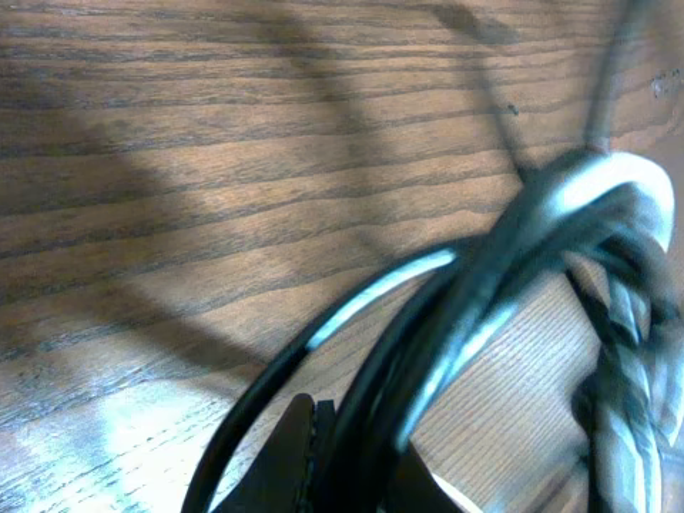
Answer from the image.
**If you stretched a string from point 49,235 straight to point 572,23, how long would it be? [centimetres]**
30.5 centimeters

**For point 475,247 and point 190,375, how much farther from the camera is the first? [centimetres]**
8.7 centimeters

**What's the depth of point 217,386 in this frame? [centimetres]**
13.6 centimeters

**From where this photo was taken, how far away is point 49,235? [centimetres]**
10.9 centimeters

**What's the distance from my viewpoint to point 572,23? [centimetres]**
28.1 centimeters

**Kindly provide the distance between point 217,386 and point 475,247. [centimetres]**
13.6 centimeters

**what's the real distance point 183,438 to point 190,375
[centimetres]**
1.8 centimeters

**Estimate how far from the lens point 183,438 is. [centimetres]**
13.0 centimeters

